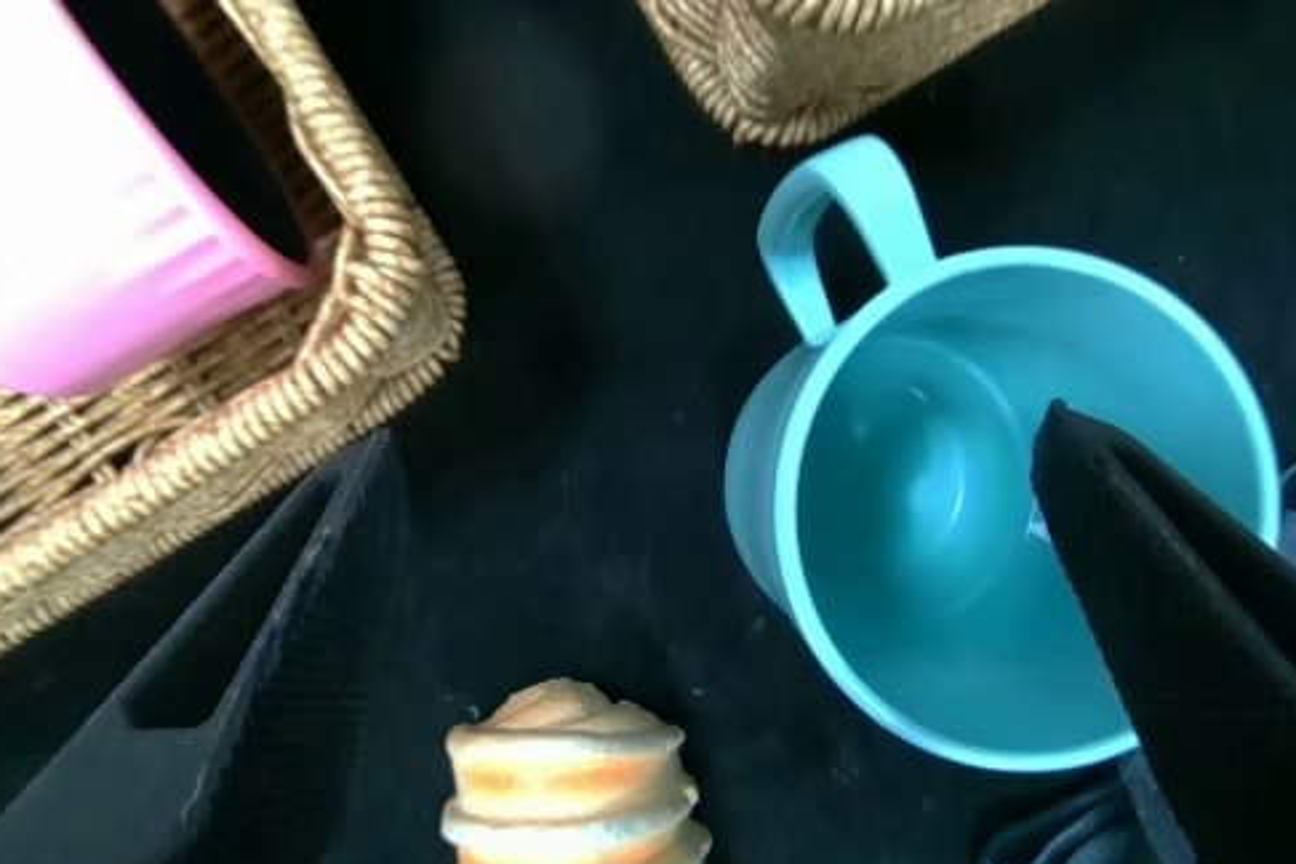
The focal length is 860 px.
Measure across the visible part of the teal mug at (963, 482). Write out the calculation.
Real span ≈ 7.4 cm
Edge pixels: (852, 697), (1082, 254)
Apparent span = √((1082 - 852)² + (697 - 254)²) = 499 px
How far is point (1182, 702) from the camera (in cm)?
8.8
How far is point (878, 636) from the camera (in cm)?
17.6
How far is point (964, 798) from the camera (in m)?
0.227
